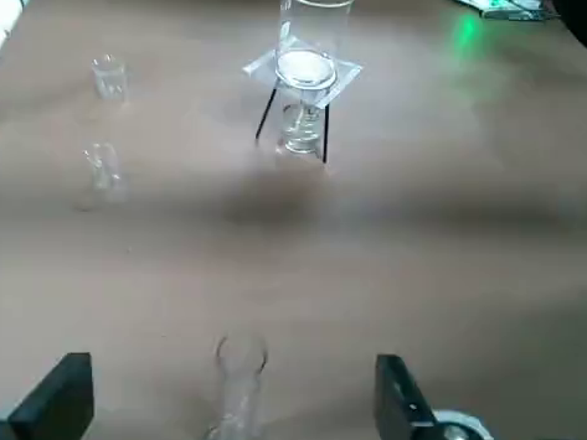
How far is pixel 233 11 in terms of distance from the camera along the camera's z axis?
998mm

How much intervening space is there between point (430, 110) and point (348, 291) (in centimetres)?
41.5

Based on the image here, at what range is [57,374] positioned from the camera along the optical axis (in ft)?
0.40

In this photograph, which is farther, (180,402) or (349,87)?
(349,87)

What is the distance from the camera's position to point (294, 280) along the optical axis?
0.60 meters

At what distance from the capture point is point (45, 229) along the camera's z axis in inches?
23.65

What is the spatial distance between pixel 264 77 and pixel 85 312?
1.234 feet

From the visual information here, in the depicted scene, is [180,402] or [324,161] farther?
[324,161]

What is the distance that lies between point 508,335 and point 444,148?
32.7cm

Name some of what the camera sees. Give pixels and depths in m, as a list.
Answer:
- cylinder [236, 422]: 0.478 m
- white disc [305, 68]: 0.647 m

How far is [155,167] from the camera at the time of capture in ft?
2.27

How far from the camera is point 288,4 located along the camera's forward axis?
1.916 ft

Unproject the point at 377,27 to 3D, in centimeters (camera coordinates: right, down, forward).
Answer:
(17.8, -41.0, 102.3)

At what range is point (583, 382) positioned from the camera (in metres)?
0.57

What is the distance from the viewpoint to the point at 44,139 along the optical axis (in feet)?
2.30

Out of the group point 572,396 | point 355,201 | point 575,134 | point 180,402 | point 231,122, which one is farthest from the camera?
point 575,134

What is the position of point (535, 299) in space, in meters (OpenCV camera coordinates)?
(0.307, 0.101, 0.634)

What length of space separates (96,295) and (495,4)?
1056mm
